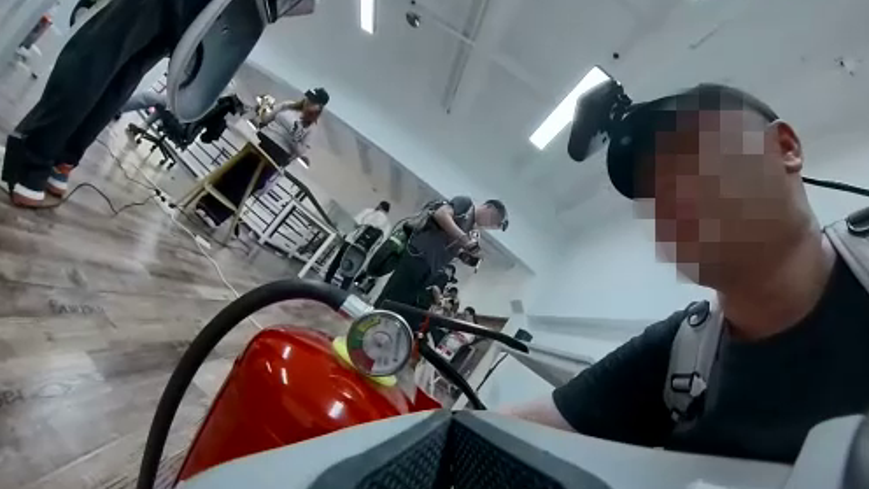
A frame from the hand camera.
* **the pressure gauge grasp width (centimetres):** 4
* **the pressure gauge camera range (centimetres):** 14
